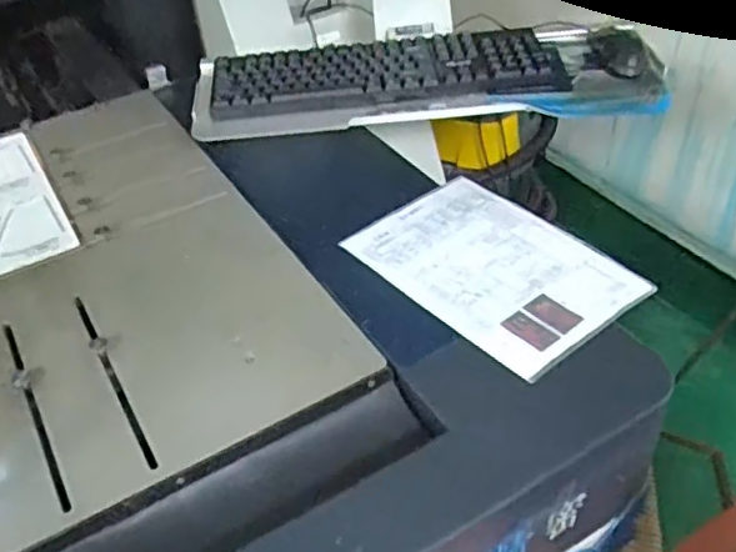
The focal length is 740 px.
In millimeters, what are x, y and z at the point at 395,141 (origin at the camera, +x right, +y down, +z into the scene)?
(44, -213, 1176)

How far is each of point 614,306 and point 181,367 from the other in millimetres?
456

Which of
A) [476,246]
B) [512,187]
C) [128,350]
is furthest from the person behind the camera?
[512,187]

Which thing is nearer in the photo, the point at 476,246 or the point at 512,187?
the point at 476,246

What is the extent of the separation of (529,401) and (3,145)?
862 mm

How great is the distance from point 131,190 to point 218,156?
0.455 ft

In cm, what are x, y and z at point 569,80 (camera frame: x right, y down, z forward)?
(24.9, -24.2, 91.8)

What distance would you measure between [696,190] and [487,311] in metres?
1.13

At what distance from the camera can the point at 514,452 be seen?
664 mm

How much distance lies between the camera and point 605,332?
76.1 centimetres

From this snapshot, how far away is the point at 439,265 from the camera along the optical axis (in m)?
0.86

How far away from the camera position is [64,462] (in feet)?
2.19

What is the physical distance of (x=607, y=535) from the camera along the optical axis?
80.6 cm

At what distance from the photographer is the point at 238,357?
0.75 m

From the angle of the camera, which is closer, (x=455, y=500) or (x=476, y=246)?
(x=455, y=500)

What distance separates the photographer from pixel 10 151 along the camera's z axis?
3.577 feet

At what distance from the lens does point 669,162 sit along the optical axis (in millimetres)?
1748

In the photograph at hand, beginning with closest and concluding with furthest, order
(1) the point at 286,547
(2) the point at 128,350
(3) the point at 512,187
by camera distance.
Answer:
(1) the point at 286,547 < (2) the point at 128,350 < (3) the point at 512,187

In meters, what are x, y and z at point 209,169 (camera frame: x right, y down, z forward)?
(-0.220, -0.148, 1.031)

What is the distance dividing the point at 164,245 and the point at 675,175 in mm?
1309

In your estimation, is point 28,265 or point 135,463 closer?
point 135,463

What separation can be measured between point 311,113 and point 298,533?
0.50 meters

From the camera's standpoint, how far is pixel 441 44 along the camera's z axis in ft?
3.20
